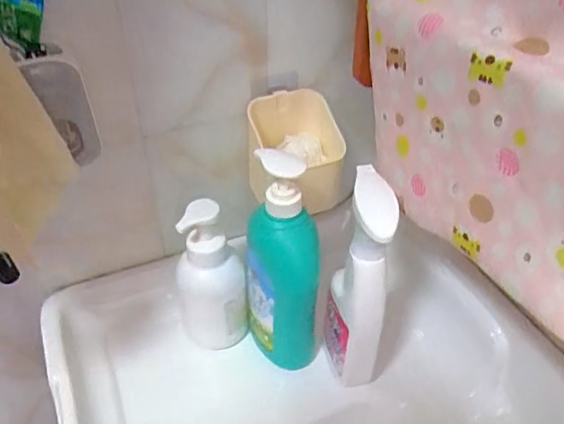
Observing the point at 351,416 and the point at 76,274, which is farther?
the point at 76,274

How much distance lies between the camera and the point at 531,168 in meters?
0.36

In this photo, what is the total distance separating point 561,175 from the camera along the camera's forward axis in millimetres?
336

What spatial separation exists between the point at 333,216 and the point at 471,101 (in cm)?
39.7

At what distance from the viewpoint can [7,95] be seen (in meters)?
0.41

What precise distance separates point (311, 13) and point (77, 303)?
17.51 inches

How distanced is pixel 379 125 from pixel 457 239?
0.14 meters

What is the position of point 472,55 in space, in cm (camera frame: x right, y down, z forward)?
(13.9, -11.4, 38.0)

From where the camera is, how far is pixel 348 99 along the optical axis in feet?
2.29

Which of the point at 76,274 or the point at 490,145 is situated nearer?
the point at 490,145

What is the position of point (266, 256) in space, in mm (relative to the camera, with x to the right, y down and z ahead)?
(-17, 47, 550)

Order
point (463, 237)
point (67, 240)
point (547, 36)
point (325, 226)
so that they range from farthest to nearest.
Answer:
point (325, 226) > point (67, 240) > point (463, 237) > point (547, 36)

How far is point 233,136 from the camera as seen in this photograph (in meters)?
0.64

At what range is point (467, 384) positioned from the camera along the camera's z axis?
59.4 cm

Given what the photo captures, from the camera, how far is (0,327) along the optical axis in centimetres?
66.8

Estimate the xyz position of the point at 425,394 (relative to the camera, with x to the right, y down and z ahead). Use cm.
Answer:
(16.7, 21.1, 60.4)

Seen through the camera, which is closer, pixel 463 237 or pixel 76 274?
pixel 463 237

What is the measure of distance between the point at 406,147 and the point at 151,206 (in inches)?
13.20

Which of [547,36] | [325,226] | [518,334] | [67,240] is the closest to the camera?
[547,36]

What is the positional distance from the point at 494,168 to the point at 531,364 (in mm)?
290

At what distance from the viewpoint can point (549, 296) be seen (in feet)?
1.20

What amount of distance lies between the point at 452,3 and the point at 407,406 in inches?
17.14

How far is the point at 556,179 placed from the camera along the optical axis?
0.34 m
